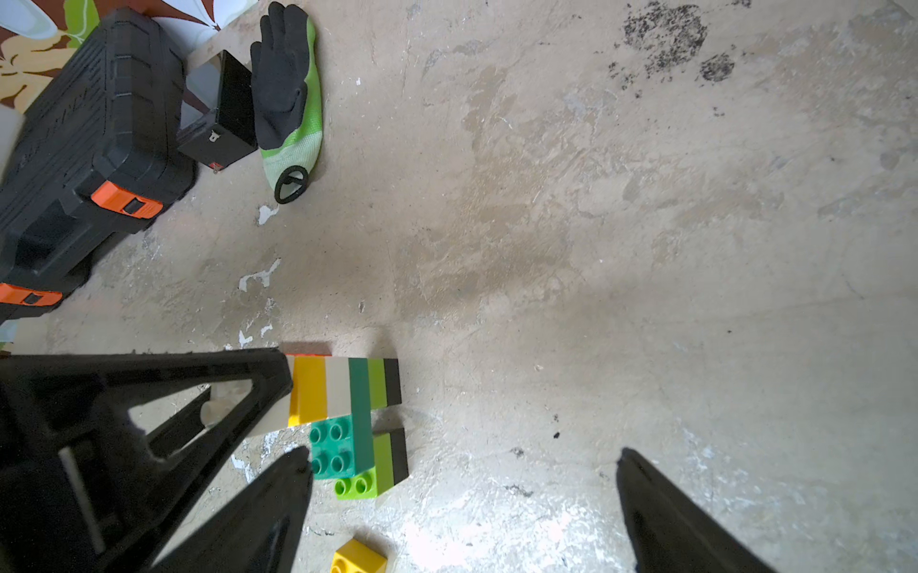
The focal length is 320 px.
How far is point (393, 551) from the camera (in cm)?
22.6
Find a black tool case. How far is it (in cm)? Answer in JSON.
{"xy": [97, 172], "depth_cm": 35.6}
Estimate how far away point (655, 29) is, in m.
0.231
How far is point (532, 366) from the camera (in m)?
0.216
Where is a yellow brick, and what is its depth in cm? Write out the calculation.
Position in the image: (349, 554)
Endpoints: (334, 556), (382, 556)
Span in the image = 382 − 334 = 48 px
Physical span ≈ 3.2 cm
Depth = focal length × physical span / span in the image = 320 × 3.2 / 48 = 21.3 cm
